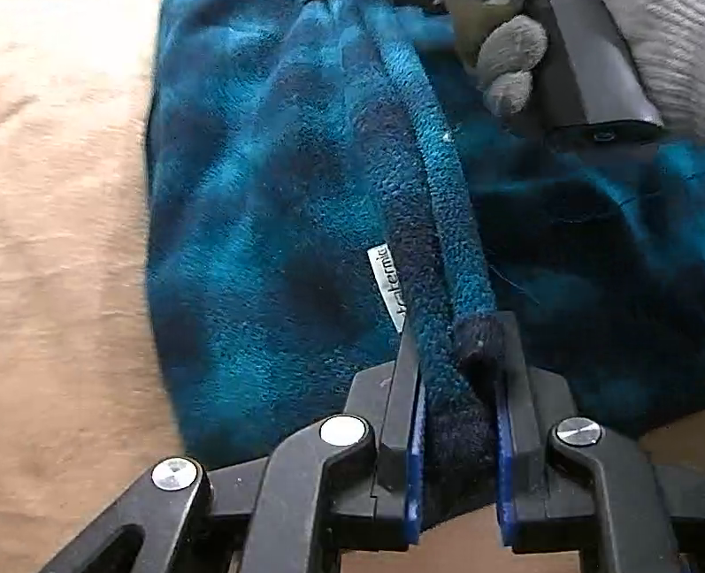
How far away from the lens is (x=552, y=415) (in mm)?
87

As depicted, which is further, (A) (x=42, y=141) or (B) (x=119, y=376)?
(A) (x=42, y=141)

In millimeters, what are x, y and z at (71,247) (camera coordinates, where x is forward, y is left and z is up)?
(246, 141, 13)

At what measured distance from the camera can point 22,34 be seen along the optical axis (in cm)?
34.5

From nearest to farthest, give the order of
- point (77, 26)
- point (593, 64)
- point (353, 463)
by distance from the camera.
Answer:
point (353, 463) < point (593, 64) < point (77, 26)

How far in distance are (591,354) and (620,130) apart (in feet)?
0.288

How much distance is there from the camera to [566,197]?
0.232 meters

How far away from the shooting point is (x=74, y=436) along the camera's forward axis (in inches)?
7.81

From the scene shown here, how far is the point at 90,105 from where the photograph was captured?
301 millimetres

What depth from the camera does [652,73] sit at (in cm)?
15.7

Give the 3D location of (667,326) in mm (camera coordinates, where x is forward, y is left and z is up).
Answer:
(199, -129, -21)

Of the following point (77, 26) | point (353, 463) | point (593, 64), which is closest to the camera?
point (353, 463)

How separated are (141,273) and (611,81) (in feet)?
0.689

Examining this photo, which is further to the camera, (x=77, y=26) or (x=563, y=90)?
(x=77, y=26)

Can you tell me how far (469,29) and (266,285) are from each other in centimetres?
12.7

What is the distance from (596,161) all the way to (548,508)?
215 mm

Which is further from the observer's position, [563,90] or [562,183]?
[562,183]

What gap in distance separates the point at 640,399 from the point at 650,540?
5.91 inches

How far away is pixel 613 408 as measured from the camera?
185 mm

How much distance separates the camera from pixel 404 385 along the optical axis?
0.324ft

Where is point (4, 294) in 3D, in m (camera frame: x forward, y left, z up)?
(0.233, 0.175, -0.012)

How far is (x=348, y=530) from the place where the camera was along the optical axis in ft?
0.247

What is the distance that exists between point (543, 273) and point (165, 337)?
15.3cm
